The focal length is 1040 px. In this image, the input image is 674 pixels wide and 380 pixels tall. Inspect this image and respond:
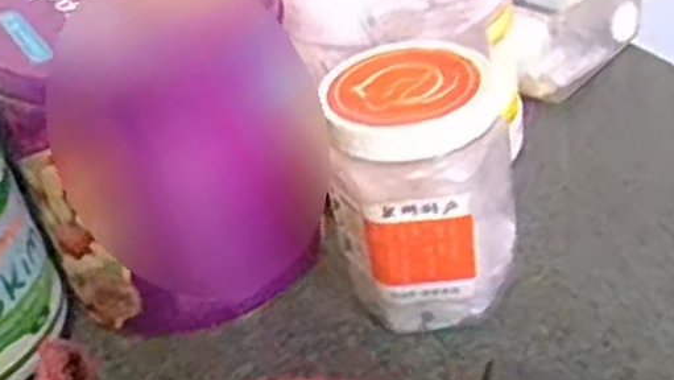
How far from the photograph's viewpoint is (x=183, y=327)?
0.581m

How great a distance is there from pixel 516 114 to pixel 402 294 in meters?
0.178

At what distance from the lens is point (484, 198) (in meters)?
0.516

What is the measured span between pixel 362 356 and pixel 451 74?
0.148 meters

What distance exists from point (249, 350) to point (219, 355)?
17 mm

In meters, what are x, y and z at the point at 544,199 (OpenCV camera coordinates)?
(0.123, 0.006, 0.606)

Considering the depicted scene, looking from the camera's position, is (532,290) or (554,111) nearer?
(532,290)

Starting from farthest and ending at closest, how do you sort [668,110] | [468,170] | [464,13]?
[668,110]
[464,13]
[468,170]

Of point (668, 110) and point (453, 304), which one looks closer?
point (453, 304)

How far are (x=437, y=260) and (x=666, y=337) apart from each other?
0.398ft

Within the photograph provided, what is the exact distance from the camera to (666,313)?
51.6 cm

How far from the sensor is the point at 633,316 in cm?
52.1

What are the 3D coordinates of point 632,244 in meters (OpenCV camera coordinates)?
(0.163, 0.030, 0.560)

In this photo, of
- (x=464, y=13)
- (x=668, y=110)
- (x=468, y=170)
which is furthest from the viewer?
(x=668, y=110)

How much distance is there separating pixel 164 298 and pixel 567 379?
22.6 cm

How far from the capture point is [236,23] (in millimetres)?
532

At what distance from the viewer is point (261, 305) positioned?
22.97 inches

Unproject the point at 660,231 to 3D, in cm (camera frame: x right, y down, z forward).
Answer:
(18.0, 2.3, 56.3)

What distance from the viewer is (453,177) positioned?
497 mm

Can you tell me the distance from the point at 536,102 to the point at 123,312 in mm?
308

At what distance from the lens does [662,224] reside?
567 millimetres

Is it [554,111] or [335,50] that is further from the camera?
[554,111]

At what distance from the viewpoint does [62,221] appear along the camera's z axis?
54.0cm
